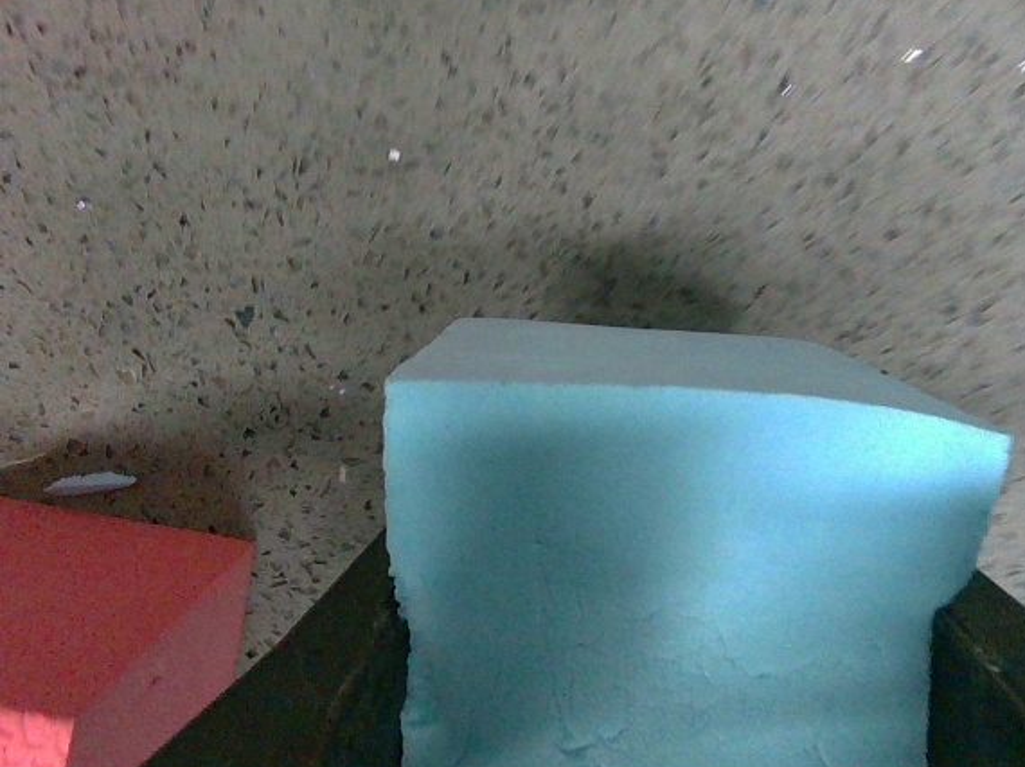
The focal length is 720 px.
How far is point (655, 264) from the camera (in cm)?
14.4
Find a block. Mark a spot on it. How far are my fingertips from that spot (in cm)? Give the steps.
Where the fingertips would meet: pixel (646, 496), depth ≈ 10.2 cm
Block: pixel (677, 548), depth ≈ 7.0 cm
Forward = object depth - fingertip depth = 7.0 - 10.2 = -3.2 cm
Right of the fingertips ≈ 0.0 cm
Down from the fingertips ≈ -0.1 cm
Straight-line distance = sqrt(forward^2 + right^2 + down^2) = sqrt((-3.2)^2 + 0.0^2 + (-0.1)^2) = 3.2 cm
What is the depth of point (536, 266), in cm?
14.3
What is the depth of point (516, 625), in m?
0.071
